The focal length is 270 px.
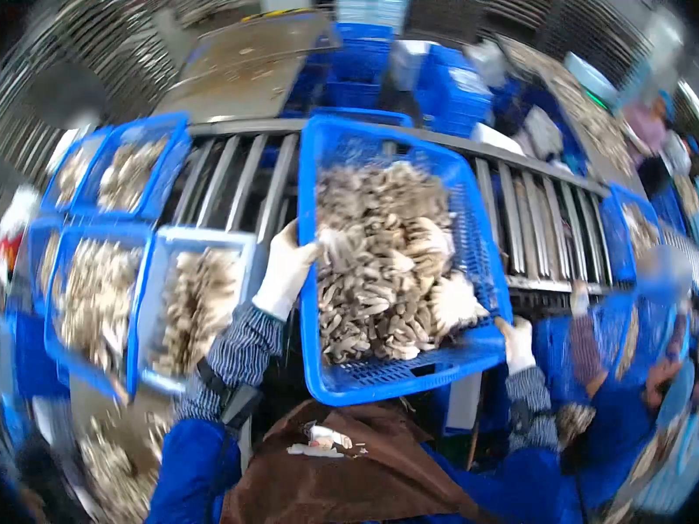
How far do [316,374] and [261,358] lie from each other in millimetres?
84

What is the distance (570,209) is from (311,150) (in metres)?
1.12

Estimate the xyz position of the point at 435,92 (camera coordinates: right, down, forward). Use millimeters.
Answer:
(616, -1225, 1580)

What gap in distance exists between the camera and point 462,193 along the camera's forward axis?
2.442 ft

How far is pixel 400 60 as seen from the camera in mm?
1762

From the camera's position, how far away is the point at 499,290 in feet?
1.84

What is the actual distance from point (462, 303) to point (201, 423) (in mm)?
550

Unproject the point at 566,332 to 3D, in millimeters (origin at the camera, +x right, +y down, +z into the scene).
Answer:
(839, 276, 755)

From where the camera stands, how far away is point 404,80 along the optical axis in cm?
195.6

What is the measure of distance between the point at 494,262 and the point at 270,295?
519 mm

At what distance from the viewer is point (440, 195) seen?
0.65 m

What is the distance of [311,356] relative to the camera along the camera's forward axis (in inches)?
14.85

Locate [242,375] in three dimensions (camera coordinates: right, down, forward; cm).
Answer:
(-15.2, 15.9, 33.2)

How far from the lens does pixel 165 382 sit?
1.570ft

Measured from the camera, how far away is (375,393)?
38.9cm

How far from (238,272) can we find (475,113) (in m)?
1.68

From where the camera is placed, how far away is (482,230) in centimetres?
64.3

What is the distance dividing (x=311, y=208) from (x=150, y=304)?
496 millimetres
